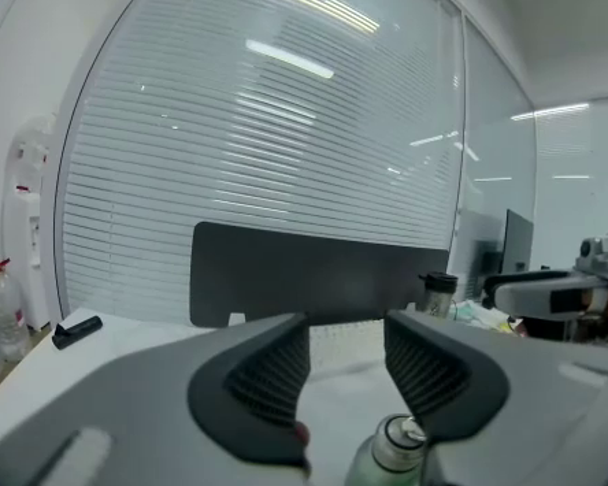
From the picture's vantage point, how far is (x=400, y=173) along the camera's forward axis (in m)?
0.55

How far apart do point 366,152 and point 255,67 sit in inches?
13.92

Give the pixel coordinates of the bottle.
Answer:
[382,470]

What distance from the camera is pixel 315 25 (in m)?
0.38

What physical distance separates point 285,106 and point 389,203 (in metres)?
0.39

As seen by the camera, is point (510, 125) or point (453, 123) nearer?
point (453, 123)

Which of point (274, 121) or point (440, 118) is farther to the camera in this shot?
point (440, 118)

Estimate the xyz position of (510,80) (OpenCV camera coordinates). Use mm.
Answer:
(1384, -1111, 692)

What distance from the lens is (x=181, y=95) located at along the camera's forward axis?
356 mm

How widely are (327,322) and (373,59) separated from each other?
0.77 metres

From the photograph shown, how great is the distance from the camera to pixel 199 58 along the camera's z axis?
1.124ft

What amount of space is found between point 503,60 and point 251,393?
191.9cm

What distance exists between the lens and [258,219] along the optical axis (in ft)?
1.51

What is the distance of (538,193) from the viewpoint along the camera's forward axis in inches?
38.20

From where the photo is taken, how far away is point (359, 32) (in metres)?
0.41

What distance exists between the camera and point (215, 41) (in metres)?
0.34

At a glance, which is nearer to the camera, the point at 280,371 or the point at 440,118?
the point at 280,371

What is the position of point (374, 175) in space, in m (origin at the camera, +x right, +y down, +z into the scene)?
(0.191, -0.185, 0.521)
